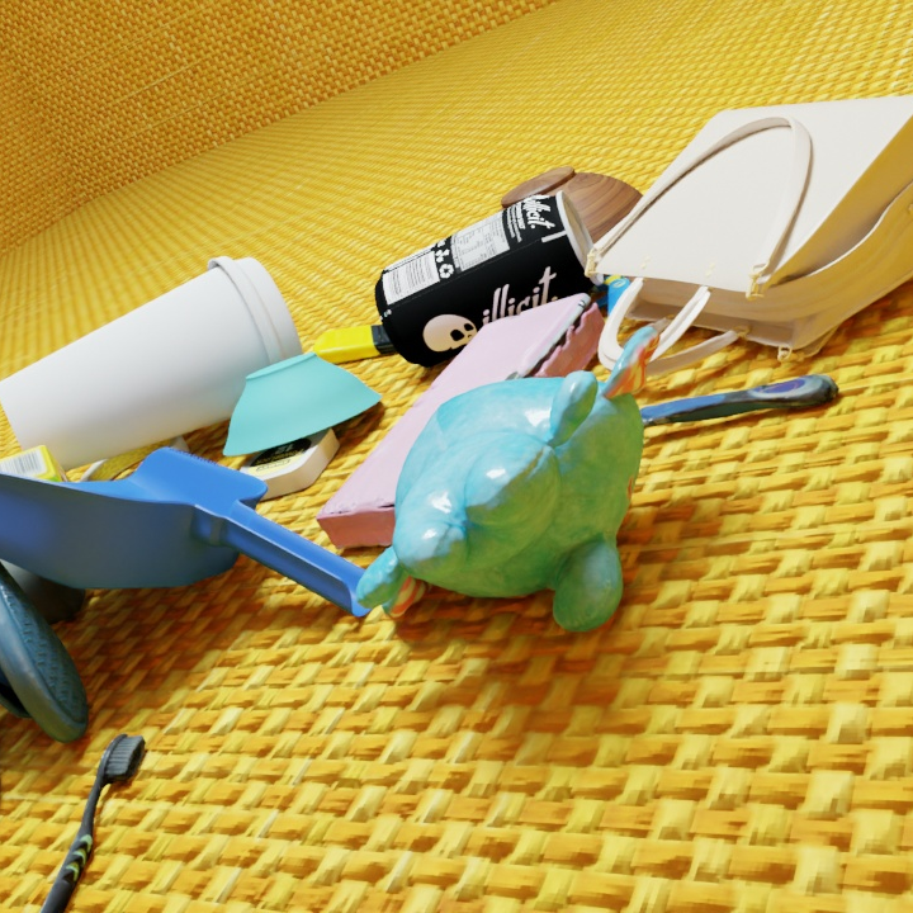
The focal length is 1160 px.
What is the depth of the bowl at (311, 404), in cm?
83.6
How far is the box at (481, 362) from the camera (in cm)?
70.3
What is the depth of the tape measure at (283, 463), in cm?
80.3
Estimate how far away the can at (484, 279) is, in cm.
82.7
